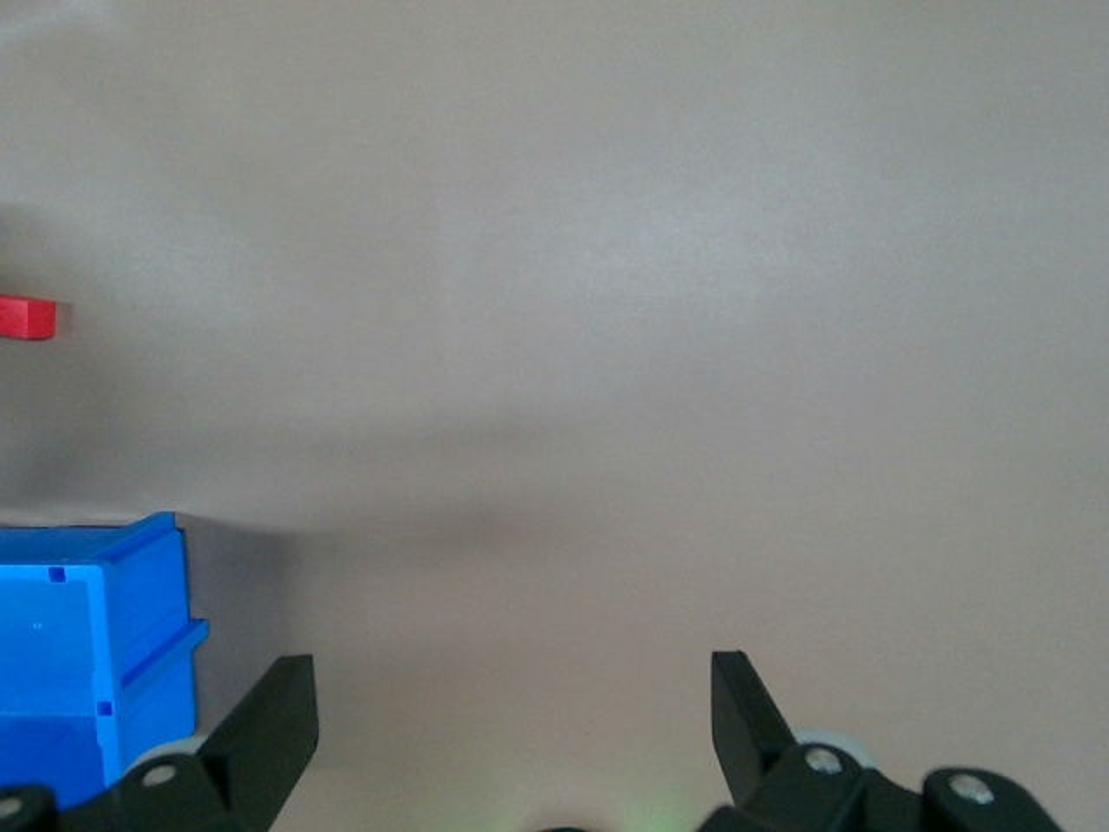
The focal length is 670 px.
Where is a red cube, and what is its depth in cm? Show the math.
Pixel: (26, 316)
Edges: (29, 297), (29, 340)
Apparent size = 340 - 297 = 43 px
Actual size ≈ 4.1 cm
Depth = focal length · actual size / apparent size = 670 · 4.1 / 43 = 63.9 cm
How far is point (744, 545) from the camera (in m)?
0.675
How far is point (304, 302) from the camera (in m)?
0.650
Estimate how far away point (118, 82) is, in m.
0.624
